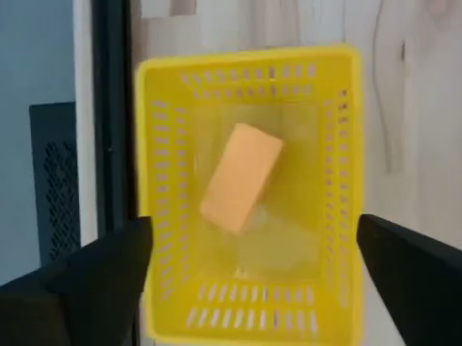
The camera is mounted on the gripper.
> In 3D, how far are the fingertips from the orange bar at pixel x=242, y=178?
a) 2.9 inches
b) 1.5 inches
a)
